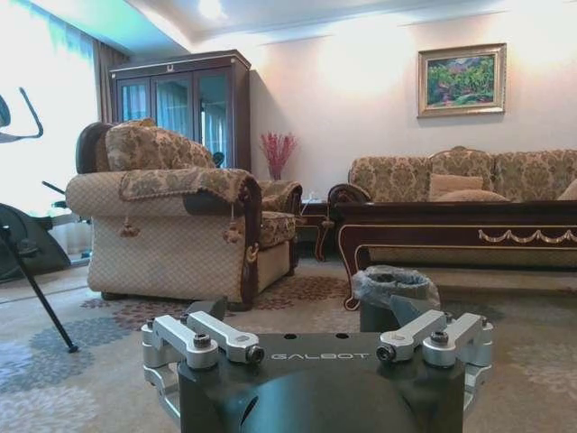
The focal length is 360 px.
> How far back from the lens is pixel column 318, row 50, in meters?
3.732 m
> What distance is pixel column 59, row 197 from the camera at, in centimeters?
346.3 cm
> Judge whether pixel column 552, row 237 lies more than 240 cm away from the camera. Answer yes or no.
No
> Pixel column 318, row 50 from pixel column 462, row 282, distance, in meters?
2.783 m
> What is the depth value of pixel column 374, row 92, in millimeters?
3600 mm
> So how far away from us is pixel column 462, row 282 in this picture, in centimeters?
219.4 cm
